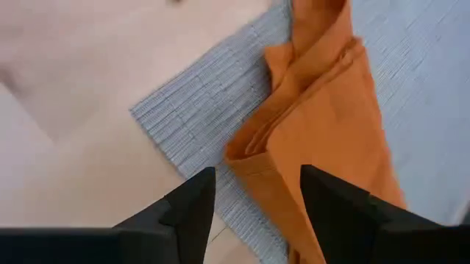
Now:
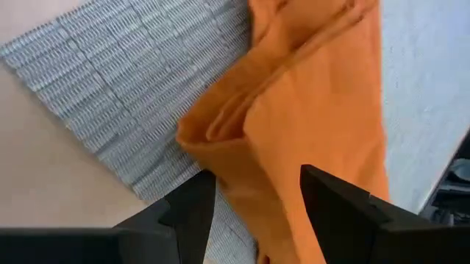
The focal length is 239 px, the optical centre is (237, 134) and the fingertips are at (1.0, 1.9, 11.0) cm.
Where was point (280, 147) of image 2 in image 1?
[296, 159]
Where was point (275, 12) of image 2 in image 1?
[286, 68]
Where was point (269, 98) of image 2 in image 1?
[284, 125]
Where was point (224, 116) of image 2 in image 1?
[255, 139]
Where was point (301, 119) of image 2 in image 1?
[312, 139]
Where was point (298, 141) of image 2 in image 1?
[311, 155]
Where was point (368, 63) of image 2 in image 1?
[364, 98]
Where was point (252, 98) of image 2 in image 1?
[274, 126]
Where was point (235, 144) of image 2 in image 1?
[259, 158]
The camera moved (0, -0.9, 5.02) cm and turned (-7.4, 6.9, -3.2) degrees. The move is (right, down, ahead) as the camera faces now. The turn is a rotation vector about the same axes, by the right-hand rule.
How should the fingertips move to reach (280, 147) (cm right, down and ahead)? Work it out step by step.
Match in image 1: (296, 159)
Lens distortion: small
Without the rotation = (296, 159) rotated by (7.4, -6.9, 3.2) degrees = (265, 130)
Shift in y = 130 - 147 = -17 px
Pixels from centre = 130 - 134 = -4 px
Depth = (focal length · move down - pixels from centre · move ahead) / shift = (239 · (-0.9) - (-4) · 5.02) / (-17) = (-215.1 - (-20.08)) / (-17) = -195.02 / (-17) = 11.5 cm
Right of the camera = (x - centre x) · depth / focal length = (280 - 237) · 11.5 / 239 = 2.1 cm
Down from the camera = (y - centre y) · depth / focal length = (147 - 134) · 11.5 / 239 = 0.6 cm
From the fingertips = (right, down, depth) - fingertips = (2.1, 0.6, 11.5) - (1.0, 1.9, 11.0) = (1.1, -1.3, 0.5) cm
Would the fingertips close on that exact spot? maybe
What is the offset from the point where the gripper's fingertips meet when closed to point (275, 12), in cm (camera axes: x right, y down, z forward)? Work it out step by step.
Match in image 1: (286, 68)
Lens distortion: small
Without the rotation = (286, 68) rotated by (7.4, -6.9, 3.2) degrees = (263, 37)
Shift in y = 37 - 12 = 25 px
Pixels from centre = 37 - 134 = -97 px
Depth = (focal length · move down - pixels from centre · move ahead) / shift = (239 · (-0.9) - (-97) · 5.02) / 25 = (-215.1 - (-486.94)) / 25 = 271.84 / 25 = 10.9 cm
Right of the camera = (x - centre x) · depth / focal length = (275 - 237) · 10.9 / 239 = 1.7 cm
Down from the camera = (y - centre y) · depth / focal length = (12 - 134) · 10.9 / 239 = -5.6 cm
From the fingertips = (right, down, depth) - fingertips = (1.7, -5.6, 10.9) - (1.0, 1.9, 11.0) = (0.7, -7.5, -0.1) cm
Would the fingertips close on that exact spot? no
